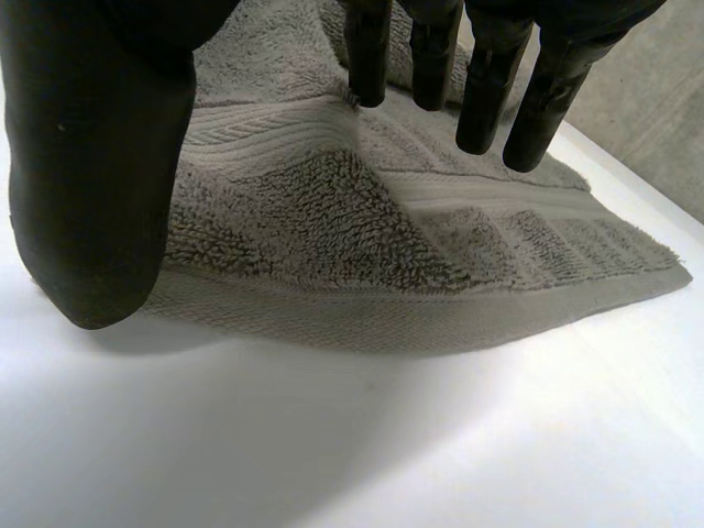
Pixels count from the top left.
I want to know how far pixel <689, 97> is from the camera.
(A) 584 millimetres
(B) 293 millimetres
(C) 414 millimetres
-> (A) 584 millimetres
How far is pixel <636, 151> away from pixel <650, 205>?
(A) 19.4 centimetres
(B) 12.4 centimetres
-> (B) 12.4 centimetres
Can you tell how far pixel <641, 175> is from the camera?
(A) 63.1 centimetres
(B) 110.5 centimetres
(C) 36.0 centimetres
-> (A) 63.1 centimetres
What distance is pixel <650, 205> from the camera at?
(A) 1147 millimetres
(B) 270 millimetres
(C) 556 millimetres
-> (C) 556 millimetres
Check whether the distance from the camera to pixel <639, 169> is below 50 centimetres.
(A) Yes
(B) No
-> (B) No
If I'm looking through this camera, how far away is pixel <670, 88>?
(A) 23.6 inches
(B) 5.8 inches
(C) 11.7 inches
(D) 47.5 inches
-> (A) 23.6 inches
